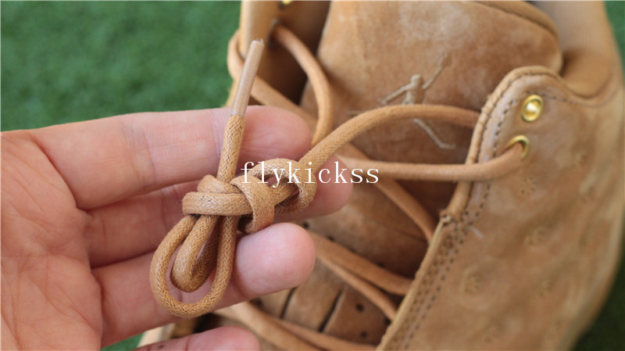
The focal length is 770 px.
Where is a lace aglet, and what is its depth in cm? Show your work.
Pixel: (247, 78)
Endpoints: (237, 115), (258, 40)
Apparent span = √((258 − 237)² + (115 − 40)²) = 78 px
Actual span ≈ 2.2 cm
Distance = focal length × actual span / apparent span = 770 × 2.2 / 78 = 21.7 cm
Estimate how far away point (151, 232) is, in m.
0.23
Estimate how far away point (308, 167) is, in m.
0.20
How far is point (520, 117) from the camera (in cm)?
22.8
